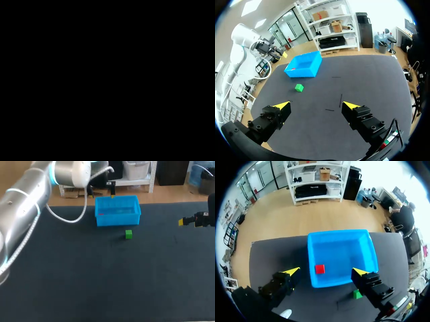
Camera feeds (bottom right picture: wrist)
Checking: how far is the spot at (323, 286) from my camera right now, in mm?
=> 167 millimeters
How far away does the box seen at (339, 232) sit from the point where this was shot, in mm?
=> 230 millimeters
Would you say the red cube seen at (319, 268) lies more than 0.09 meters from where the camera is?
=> yes
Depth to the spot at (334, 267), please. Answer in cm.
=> 25.0 centimeters
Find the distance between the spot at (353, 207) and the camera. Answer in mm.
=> 1433 millimeters
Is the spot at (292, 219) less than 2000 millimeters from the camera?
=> yes
